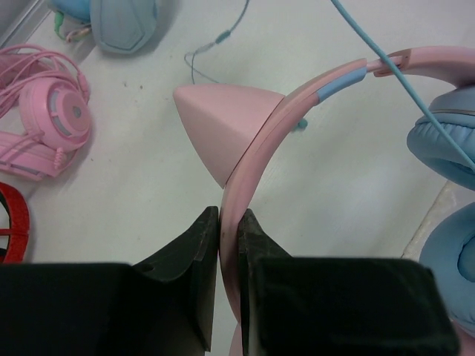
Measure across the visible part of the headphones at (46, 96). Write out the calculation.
Physical span ≈ 18.2 cm
Edge pixels: (46, 50), (46, 175)
Apparent span = 175 − 50 = 125 px
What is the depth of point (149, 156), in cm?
45.7
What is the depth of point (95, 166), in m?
0.455
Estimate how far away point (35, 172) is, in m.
0.390
